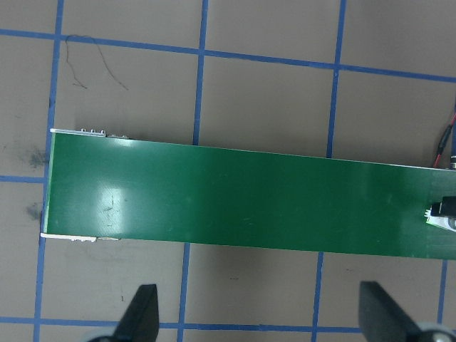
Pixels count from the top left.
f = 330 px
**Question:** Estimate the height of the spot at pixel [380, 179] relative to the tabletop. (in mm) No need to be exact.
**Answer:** 76

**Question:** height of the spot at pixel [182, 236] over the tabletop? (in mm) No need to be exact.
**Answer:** 73

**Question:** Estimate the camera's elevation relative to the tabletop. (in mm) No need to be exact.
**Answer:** 578

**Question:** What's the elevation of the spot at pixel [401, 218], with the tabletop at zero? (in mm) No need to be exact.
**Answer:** 76

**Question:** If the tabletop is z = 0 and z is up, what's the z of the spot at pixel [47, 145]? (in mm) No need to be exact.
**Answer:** 0

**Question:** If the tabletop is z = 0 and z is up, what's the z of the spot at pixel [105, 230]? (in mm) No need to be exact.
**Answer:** 72

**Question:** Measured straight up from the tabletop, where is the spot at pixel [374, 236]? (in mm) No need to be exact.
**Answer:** 75

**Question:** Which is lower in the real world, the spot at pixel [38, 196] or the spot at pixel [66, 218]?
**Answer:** spot at pixel [38, 196]

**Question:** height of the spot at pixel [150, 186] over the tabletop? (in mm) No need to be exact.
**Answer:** 72

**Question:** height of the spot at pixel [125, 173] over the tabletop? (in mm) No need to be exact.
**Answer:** 72

